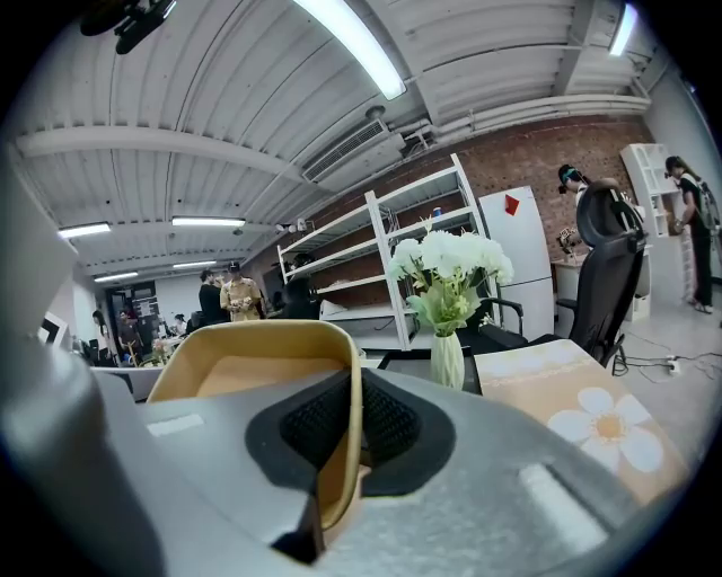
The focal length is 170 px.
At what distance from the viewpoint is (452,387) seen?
225mm

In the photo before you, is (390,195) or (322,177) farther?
(322,177)

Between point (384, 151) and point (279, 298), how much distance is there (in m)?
3.396

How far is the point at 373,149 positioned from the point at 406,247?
2.207 m

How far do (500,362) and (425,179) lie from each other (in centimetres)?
170.5

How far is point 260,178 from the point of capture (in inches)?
84.20

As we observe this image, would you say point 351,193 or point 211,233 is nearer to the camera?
point 351,193

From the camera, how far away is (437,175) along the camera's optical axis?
1380mm

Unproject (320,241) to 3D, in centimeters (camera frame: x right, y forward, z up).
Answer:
(-63.0, 283.1, 73.8)

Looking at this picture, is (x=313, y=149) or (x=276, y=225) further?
(x=276, y=225)

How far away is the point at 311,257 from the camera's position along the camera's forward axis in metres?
2.861

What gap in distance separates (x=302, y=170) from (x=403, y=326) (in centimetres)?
256.7

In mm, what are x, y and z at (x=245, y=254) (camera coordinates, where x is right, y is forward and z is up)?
(-3588, 4829, 979)

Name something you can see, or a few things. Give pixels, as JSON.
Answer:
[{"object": "thin tan wall", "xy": [339, 452]}]

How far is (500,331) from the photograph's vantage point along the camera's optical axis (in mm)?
593

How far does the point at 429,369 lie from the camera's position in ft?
1.162

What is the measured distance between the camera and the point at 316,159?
206.2 centimetres

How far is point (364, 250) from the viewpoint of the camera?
2385 mm
